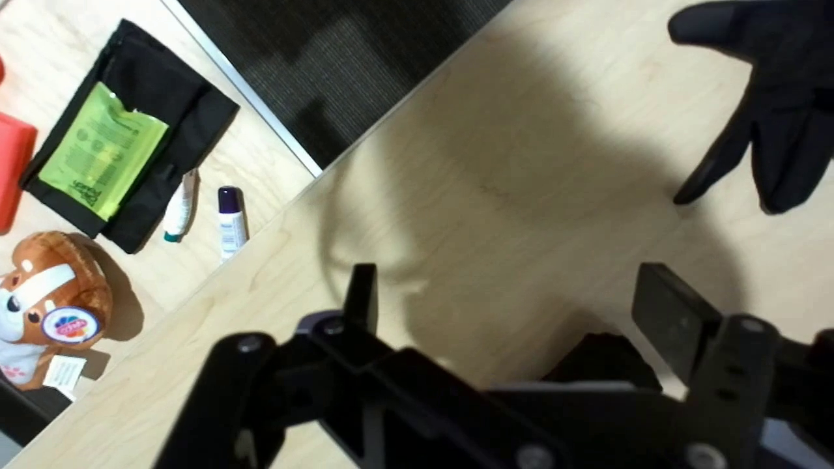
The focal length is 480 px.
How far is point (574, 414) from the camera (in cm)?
9.0
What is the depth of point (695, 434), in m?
0.07
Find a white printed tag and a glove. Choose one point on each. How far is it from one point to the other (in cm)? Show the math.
White printed tag: at (65, 365), depth: about 41.3 cm
Glove: at (774, 33), depth: about 29.6 cm
Offset in the image plane: about 57.6 cm
Depth offset = 41.3 - 29.6 = 11.7 cm
Distance = sqrt(offset in the image plane^2 + depth offset^2) = sqrt(57.6^2 + 11.7^2) = 58.8 cm
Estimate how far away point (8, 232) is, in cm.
42.1
